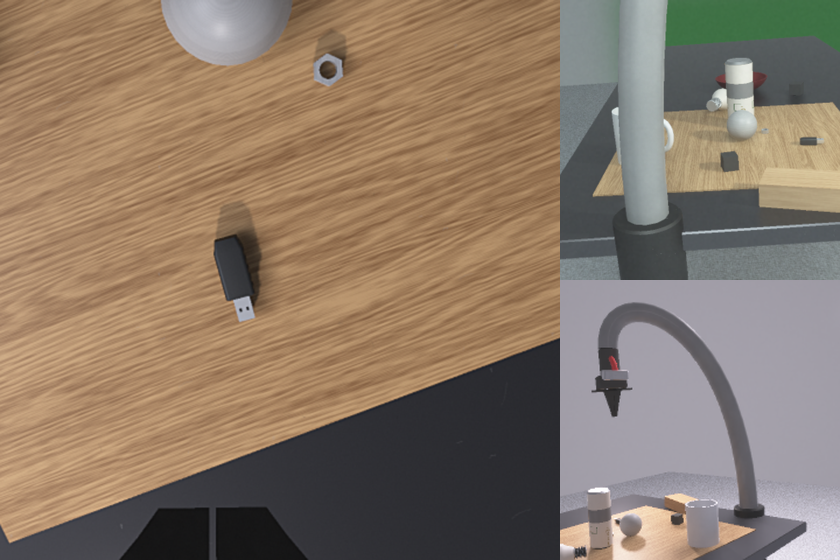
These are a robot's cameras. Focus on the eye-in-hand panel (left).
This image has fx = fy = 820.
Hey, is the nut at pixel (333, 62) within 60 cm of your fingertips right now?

yes

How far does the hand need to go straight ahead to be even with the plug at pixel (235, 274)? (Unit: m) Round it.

About 0.29 m, forward only.

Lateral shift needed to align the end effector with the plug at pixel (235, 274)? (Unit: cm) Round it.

Should be 1 cm to the right.

